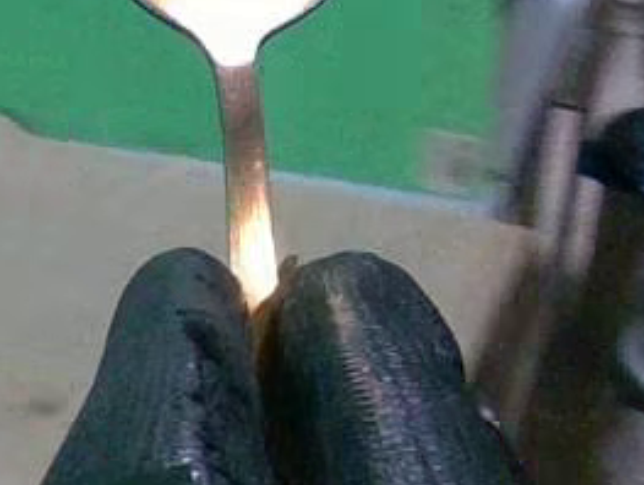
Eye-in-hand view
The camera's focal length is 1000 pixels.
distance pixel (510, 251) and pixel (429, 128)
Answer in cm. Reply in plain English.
roughly 5.4 cm

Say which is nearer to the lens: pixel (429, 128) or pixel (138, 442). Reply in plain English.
It looks like pixel (138, 442) is nearer.

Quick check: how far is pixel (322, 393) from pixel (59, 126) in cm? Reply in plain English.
38.4 cm

